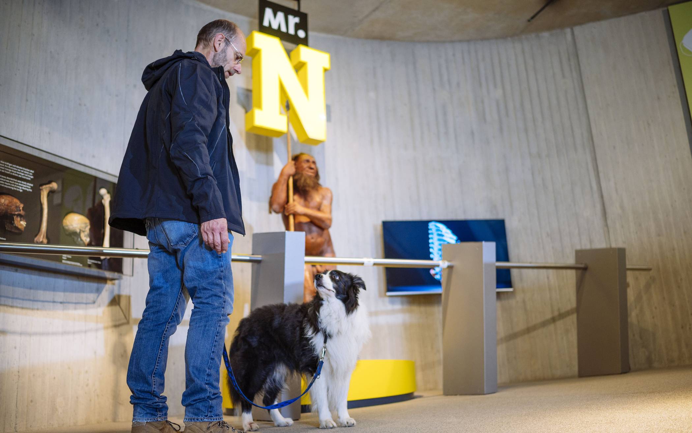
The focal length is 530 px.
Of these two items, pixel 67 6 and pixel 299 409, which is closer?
pixel 299 409

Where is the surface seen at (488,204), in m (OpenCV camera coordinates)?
(1.55, -0.13, 5.80)

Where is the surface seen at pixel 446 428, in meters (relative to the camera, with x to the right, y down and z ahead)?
(0.38, 0.80, 2.02)

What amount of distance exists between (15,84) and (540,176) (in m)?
4.92

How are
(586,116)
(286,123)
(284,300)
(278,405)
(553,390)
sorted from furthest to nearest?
(586,116) → (286,123) → (553,390) → (284,300) → (278,405)

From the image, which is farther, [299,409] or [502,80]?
[502,80]

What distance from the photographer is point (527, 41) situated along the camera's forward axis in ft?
19.9

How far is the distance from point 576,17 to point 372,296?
3.74 m

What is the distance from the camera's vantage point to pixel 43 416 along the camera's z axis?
10.4ft

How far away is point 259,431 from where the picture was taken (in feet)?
7.60

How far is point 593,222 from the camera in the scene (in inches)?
220

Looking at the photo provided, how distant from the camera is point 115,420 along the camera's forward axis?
141 inches

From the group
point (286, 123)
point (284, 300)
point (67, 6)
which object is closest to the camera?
point (284, 300)

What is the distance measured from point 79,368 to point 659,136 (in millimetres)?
5600

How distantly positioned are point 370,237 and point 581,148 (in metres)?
2.50

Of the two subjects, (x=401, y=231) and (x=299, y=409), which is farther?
(x=401, y=231)

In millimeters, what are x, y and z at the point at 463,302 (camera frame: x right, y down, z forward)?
(818, 599, 3691)

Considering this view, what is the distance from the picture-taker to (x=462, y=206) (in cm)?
578

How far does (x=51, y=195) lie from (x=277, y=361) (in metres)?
1.93

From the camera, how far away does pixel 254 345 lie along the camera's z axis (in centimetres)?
253

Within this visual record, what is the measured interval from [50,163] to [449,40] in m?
4.40

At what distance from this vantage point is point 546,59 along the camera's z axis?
19.6ft

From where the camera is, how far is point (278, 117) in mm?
4723
